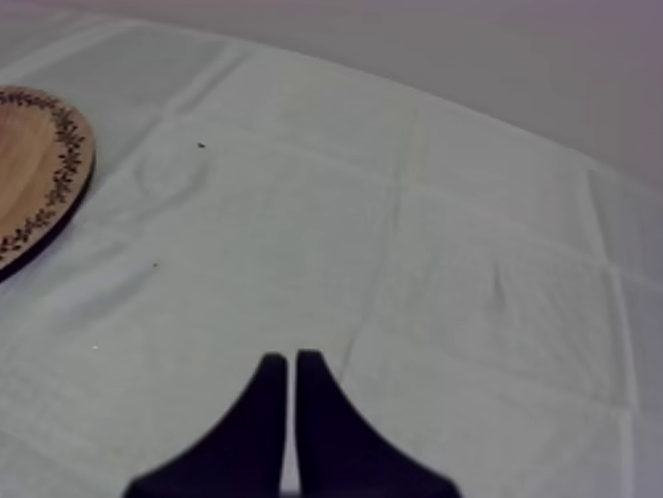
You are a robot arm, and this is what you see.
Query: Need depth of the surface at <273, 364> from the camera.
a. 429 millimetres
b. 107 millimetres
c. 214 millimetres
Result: b
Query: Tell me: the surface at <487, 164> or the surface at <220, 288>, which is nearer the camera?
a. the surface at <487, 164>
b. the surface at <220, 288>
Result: b
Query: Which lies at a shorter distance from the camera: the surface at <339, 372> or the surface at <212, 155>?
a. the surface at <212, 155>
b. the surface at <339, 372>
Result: b
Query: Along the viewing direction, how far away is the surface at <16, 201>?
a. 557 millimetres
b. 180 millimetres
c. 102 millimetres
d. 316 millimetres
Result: d
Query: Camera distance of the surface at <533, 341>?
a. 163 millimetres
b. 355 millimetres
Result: b
